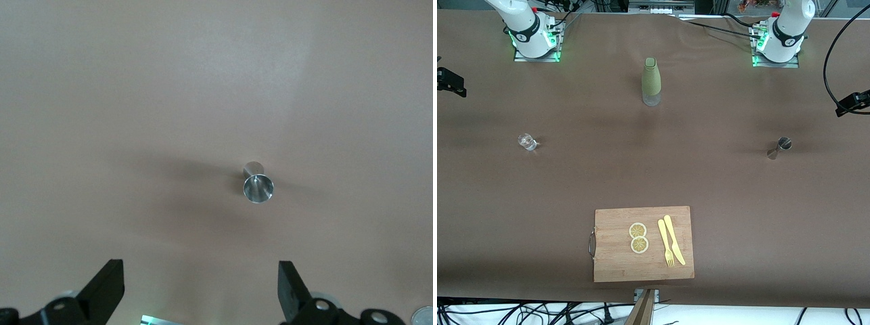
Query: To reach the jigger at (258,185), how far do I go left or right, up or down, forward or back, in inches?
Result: Right: 2.9 in, then up: 0.3 in, then forward: 10.2 in.
